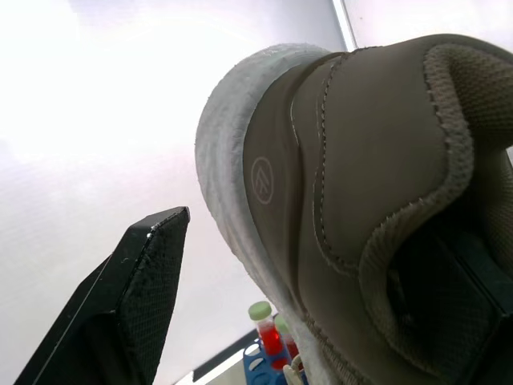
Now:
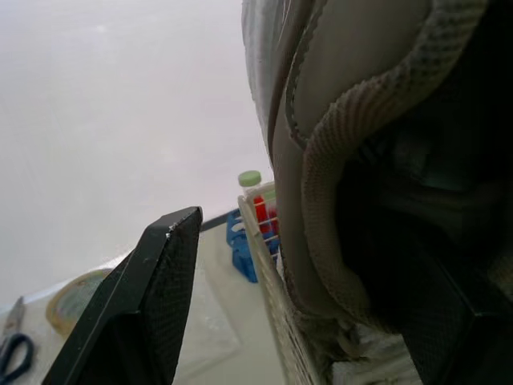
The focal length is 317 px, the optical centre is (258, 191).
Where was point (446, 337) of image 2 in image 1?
on the gripper
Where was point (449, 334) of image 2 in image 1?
on the gripper
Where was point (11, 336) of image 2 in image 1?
out of view
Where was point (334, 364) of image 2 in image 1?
out of view
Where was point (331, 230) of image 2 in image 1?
on the gripper
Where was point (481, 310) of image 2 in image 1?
on the gripper
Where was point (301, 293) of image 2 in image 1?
on the gripper
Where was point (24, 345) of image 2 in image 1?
out of view
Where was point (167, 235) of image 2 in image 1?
on the gripper
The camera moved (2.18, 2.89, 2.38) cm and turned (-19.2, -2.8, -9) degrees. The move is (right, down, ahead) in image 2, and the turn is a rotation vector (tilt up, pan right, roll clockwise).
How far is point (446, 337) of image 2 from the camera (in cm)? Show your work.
Match in image 1: it moves with the camera, so can't triangulate
Depth by eye ~ 6.2 cm
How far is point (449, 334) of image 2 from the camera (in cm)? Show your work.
Match in image 1: it moves with the camera, so can't triangulate
Depth by eye ~ 6.2 cm
